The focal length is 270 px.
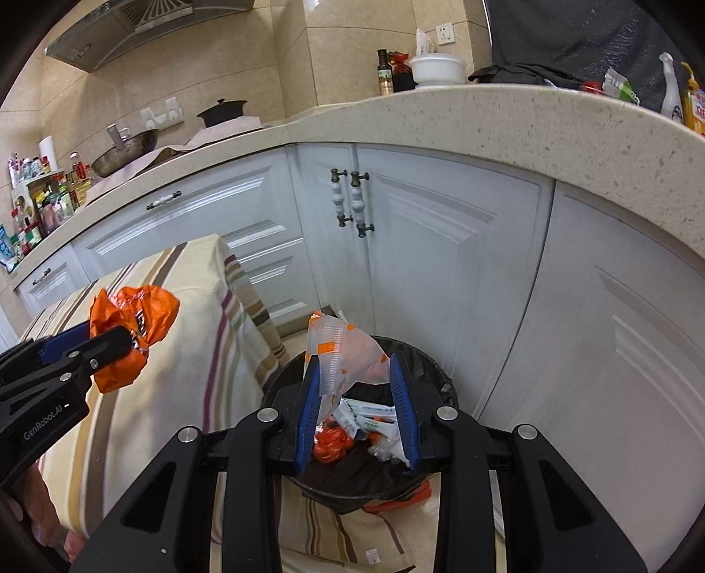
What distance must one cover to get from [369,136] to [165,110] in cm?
114.1

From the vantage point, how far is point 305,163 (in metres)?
0.69

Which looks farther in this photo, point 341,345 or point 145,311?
point 145,311

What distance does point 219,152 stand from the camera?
0.60 m

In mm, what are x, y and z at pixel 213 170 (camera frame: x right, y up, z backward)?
(-408, 360, -632)

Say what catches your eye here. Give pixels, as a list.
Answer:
- clear wrapper (348, 357)
- bin (441, 379)

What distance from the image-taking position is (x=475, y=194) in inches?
9.02

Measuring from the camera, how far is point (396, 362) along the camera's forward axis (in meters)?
0.11

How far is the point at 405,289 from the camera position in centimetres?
43.8

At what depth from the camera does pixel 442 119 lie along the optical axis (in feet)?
0.61

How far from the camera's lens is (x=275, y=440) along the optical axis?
0.07 metres

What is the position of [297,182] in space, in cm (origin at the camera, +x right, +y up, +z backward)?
(-18.2, 35.2, -76.9)

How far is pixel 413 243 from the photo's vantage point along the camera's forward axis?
0.37 meters

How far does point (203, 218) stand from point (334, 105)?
553 millimetres

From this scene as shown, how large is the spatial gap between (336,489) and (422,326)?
279mm

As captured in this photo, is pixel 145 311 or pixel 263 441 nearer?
pixel 263 441

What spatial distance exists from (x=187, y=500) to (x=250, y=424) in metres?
0.03

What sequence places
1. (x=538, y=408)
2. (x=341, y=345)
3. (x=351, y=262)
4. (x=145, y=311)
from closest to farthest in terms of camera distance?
(x=341, y=345), (x=145, y=311), (x=538, y=408), (x=351, y=262)
